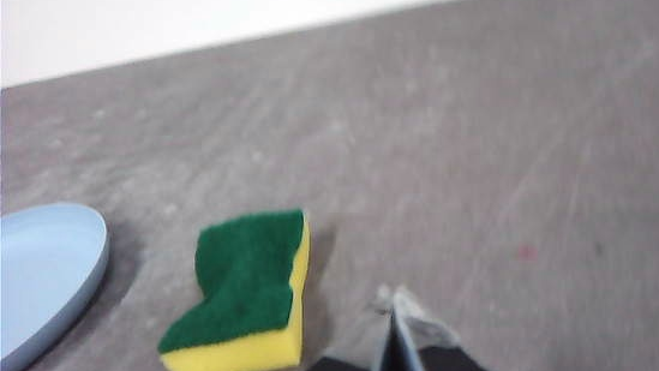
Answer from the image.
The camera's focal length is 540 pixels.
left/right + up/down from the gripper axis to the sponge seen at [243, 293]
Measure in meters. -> left 0.08 meters, then down 0.07 meters
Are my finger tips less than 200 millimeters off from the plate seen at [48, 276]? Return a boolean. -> false
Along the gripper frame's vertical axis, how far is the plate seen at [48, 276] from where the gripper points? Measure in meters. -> down 0.12 meters
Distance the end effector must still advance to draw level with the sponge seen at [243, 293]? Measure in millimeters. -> 130 millimeters
